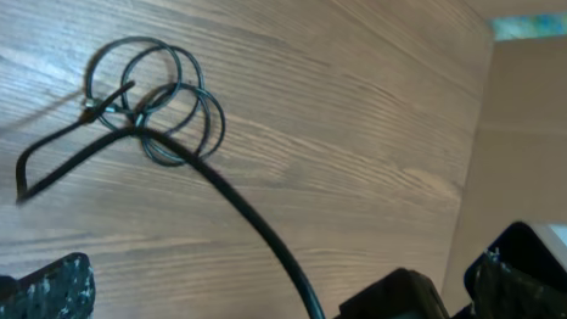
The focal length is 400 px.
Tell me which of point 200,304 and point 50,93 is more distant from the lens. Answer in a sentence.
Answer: Between point 200,304 and point 50,93, the more distant from the lens is point 200,304.
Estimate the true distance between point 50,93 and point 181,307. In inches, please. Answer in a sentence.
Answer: The direct distance between point 50,93 and point 181,307 works out to 11.7 inches.
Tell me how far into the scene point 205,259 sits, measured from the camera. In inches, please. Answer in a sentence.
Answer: The z-distance from the camera to point 205,259 is 20.4 inches.
